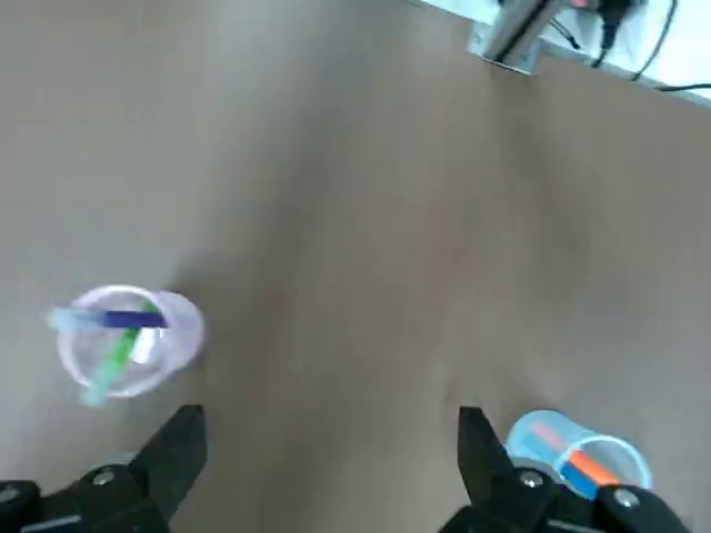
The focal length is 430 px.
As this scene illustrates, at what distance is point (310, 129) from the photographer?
464mm

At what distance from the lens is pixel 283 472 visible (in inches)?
17.66

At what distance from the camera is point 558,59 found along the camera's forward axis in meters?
0.489

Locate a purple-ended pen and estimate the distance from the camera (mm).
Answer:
[130,320], 371 mm

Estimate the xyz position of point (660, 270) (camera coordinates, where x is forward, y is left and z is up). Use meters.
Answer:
(0.490, -0.348, 0.003)

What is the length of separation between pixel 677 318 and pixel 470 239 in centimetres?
25.9

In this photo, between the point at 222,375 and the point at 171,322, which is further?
the point at 222,375

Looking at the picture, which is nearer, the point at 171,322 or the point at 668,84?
the point at 171,322

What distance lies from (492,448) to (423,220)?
1.234ft

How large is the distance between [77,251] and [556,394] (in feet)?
1.753

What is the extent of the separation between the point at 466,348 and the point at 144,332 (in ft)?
1.057

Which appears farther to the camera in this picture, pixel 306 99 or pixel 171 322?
pixel 306 99

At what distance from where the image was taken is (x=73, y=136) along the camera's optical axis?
17.49 inches

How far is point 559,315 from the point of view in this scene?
47.9cm

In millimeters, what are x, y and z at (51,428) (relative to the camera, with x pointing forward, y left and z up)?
(432, 310, -158)

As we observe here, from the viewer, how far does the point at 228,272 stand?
0.452 meters

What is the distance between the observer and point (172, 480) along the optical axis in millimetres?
116

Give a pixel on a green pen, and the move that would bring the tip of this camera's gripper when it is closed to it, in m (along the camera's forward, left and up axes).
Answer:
(117, 359), offset (0.195, 0.189, -0.020)

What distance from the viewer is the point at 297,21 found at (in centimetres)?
46.7
